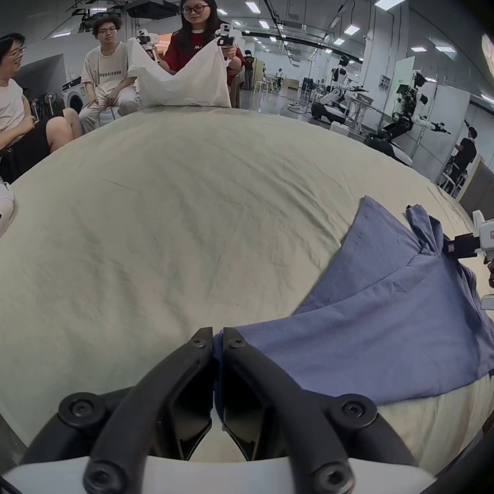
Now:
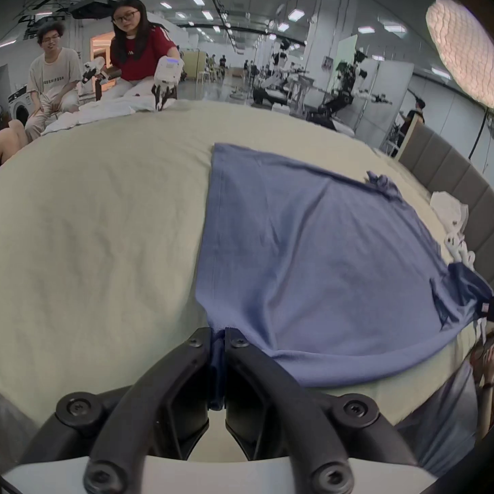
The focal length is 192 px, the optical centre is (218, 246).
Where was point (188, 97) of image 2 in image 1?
[244, 106]
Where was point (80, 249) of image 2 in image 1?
[136, 318]
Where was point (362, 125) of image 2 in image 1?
[418, 153]
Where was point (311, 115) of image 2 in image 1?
[371, 138]
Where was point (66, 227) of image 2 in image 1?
[116, 275]
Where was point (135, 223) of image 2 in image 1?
[215, 293]
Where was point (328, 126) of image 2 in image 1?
[387, 152]
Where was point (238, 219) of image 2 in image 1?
[341, 300]
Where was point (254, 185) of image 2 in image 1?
[354, 247]
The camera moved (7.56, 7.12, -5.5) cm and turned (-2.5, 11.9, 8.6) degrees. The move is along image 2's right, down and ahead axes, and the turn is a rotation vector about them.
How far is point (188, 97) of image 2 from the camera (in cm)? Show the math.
Same point in image 1: (244, 106)
Lens distortion: too large to triangulate
Depth by eye ≈ 317.3 cm
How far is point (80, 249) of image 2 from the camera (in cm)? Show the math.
Same point in image 1: (136, 318)
Lens distortion: too large to triangulate
Depth by eye ≈ 20.2 cm
